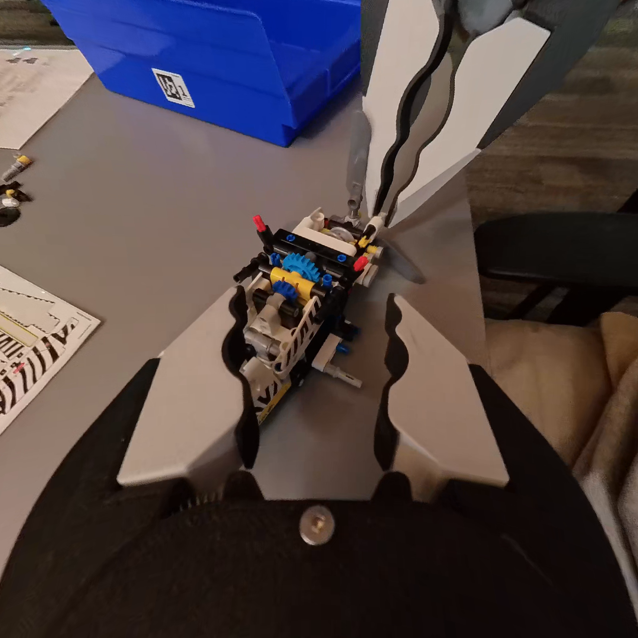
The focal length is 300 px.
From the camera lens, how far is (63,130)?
0.338m

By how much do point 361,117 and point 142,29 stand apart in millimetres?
263

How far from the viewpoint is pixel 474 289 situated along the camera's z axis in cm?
21.5

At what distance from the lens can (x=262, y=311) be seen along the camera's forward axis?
14.4 cm

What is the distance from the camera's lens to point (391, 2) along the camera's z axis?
0.124 m

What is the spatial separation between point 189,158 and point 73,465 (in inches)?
12.49

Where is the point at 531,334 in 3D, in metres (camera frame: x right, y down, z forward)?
(0.208, 0.016, 0.290)

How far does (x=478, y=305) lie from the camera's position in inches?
8.25

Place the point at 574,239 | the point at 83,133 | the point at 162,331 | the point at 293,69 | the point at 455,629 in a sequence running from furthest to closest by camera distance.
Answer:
the point at 293,69 → the point at 83,133 → the point at 574,239 → the point at 162,331 → the point at 455,629

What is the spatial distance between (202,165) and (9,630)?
0.328 m

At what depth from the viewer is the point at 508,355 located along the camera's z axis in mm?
276

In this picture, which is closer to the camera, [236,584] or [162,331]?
[236,584]

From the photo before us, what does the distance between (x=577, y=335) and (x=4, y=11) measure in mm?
4305

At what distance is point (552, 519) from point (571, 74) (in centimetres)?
245.2

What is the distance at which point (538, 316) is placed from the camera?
962 mm

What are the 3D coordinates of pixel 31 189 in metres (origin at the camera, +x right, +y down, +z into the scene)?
(-0.277, -0.124, 0.292)

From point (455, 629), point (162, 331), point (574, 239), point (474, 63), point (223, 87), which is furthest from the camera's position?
point (574, 239)

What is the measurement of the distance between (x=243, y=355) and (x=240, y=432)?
0.118ft

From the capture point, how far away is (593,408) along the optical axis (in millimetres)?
244

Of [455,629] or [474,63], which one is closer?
[455,629]

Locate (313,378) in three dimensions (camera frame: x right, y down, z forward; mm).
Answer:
(-4, 38, 191)

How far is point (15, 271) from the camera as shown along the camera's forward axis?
24.6cm

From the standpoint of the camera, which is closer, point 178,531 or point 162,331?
point 178,531
